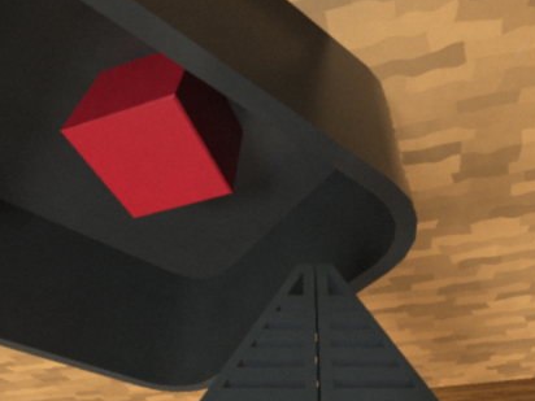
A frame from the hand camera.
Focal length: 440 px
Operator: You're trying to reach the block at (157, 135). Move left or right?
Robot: Left
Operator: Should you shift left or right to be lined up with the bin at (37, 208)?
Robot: Left
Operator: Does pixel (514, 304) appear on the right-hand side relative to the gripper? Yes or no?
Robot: Yes
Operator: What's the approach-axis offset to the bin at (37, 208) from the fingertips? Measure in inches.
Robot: 4.2 inches
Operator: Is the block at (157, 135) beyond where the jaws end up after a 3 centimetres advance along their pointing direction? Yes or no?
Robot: Yes
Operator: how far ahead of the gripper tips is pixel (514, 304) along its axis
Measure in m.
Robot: 0.107 metres
